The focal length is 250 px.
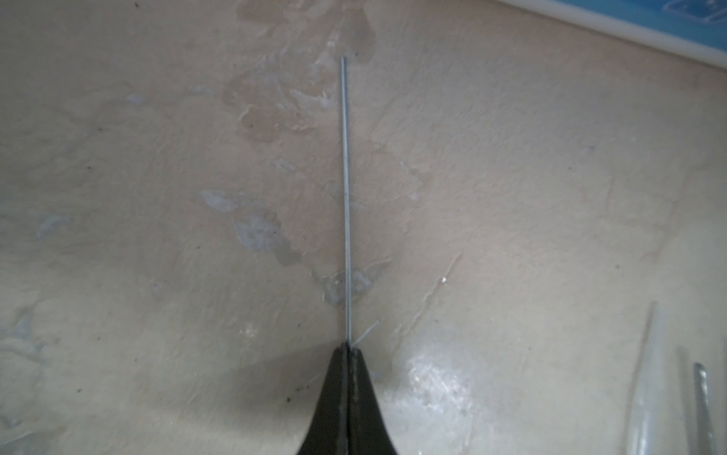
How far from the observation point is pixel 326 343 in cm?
9.2

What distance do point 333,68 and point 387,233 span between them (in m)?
0.057

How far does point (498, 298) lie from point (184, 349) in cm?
11.5

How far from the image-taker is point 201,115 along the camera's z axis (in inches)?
3.47

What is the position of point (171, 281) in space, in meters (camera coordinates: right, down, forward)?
(-0.063, 0.021, 0.091)

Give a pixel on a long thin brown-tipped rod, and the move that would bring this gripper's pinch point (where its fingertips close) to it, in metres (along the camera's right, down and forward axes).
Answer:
(346, 196), offset (0.000, -0.058, -0.004)

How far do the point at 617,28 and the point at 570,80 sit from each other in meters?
0.022

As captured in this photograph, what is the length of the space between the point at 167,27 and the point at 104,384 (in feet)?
0.396

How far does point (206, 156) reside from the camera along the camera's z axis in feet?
0.292

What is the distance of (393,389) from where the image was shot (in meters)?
0.093

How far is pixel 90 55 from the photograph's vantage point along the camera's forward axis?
86 mm

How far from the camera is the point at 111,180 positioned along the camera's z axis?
3.49 inches

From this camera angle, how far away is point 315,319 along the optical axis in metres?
0.092

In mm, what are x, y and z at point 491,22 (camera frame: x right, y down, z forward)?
(49, -63, 87)

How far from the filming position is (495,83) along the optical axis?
8.8 centimetres
